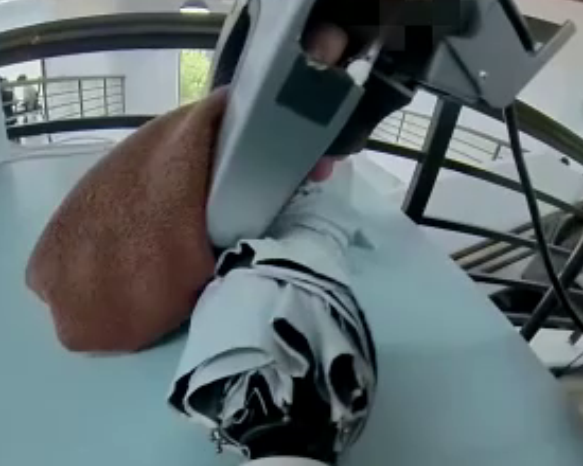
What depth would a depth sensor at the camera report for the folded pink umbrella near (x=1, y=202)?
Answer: I can't find the folded pink umbrella in this picture.
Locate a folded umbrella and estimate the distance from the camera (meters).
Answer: (x=276, y=346), 0.093 m
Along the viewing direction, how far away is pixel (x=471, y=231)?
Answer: That's 1.028 m.
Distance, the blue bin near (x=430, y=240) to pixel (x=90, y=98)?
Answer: I can't spot any blue bin.
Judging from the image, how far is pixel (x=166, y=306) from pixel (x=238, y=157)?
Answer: Looks like 0.070 m.
